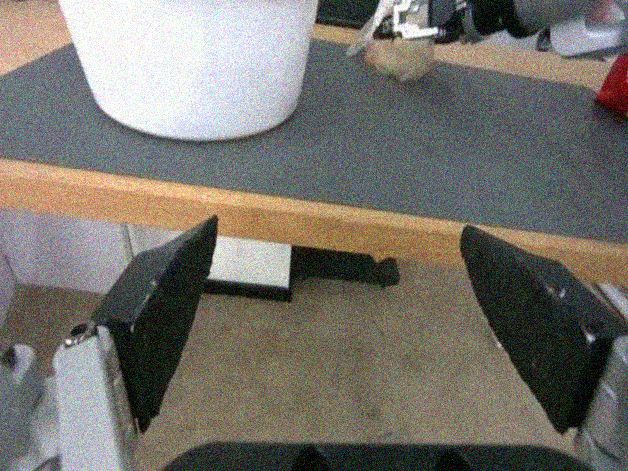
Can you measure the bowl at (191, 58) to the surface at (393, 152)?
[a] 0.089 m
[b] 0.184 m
b
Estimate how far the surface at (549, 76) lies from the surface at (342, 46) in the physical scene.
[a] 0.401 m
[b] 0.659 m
a
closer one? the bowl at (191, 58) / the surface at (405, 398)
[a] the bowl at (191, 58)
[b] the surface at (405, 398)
a
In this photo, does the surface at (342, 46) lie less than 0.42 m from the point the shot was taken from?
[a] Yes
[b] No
b
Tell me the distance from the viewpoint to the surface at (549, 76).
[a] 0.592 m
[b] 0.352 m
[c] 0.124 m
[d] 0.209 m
a
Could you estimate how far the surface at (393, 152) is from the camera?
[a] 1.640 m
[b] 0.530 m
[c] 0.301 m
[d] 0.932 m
c
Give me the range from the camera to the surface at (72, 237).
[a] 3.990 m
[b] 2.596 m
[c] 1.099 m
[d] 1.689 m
c
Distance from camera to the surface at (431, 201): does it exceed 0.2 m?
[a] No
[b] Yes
b
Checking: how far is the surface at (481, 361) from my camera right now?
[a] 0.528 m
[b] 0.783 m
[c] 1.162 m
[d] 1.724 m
c
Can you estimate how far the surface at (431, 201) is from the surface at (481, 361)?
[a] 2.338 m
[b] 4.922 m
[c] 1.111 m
c
